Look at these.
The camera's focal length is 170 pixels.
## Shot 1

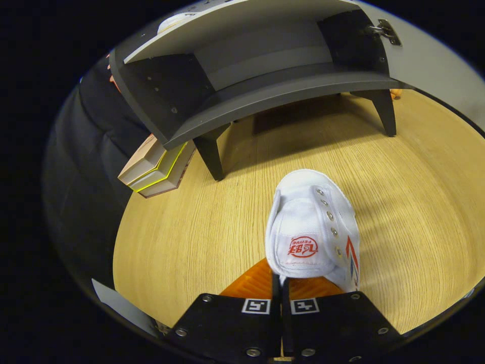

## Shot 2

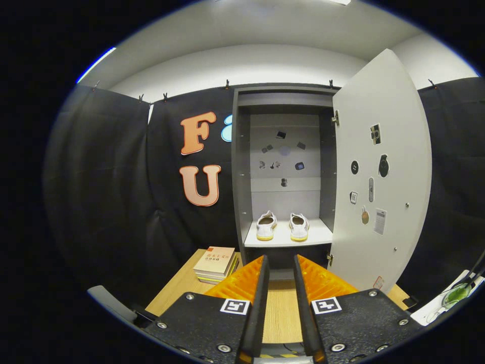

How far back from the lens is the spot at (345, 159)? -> Around 15.6 in.
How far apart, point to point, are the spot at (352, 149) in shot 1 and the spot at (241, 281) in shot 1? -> Around 9.7 in.
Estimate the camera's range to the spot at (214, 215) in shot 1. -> Around 9.9 in.
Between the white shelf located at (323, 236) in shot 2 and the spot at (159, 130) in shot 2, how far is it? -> Around 48.8 in.
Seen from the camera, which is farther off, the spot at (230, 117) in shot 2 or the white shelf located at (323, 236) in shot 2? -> The spot at (230, 117) in shot 2.
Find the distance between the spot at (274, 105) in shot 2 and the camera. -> Around 19.4 in.
